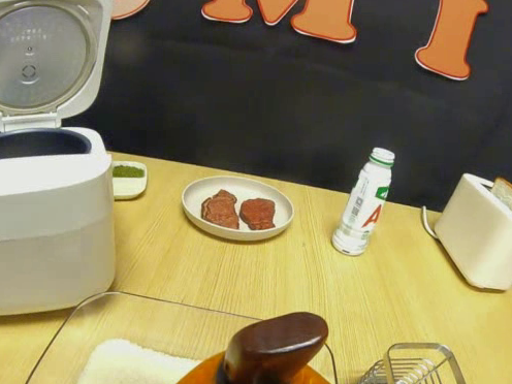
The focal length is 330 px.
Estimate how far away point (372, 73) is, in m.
0.694
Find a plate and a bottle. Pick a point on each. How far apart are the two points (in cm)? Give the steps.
Plate: at (248, 190), depth: about 68.9 cm
Bottle: at (366, 197), depth: about 48.1 cm
Gap in the image plane: about 18.3 cm
Depth gap = 68.9 - 48.1 = 20.8 cm
Total distance = sqrt(gap in the image plane^2 + depth gap^2) = sqrt(18.3^2 + 20.8^2) = 27.7 cm
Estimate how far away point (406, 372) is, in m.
0.307
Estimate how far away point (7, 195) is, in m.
0.211
